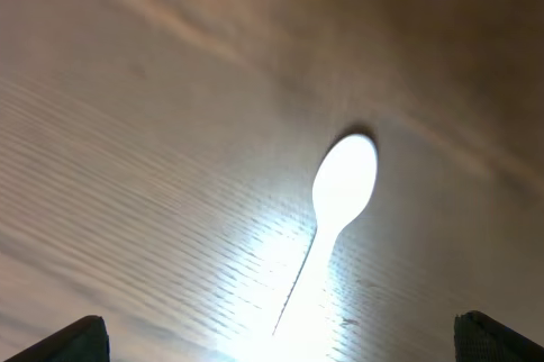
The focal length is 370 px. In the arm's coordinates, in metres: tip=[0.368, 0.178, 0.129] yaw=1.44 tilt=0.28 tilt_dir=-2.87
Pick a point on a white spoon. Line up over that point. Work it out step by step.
White spoon: at (345, 179)
Where the gripper would land: (315, 213)
Offset right in the image ~ 0.018 m
Offset up in the image ~ 0.022 m
Image right, in the arm's axes = (cos(yaw), sin(yaw)) = (cos(1.44), sin(1.44)) = (0.130, 0.991)
Image up, in the arm's axes = (-sin(yaw), cos(yaw)) = (-0.991, 0.130)
Move = offset right * image right + offset up * image up = 0.018 * (0.130, 0.991) + 0.022 * (-0.991, 0.130) = (-0.019, 0.021) m
Target = tip + move = (0.368, 0.178) + (-0.019, 0.021) = (0.349, 0.199) m
Distance to move = sqrt((-0.019)**2 + 0.021**2) = 0.028 m
Already lined up (within 0.02 m)? 0.028 >= 0.02, so no
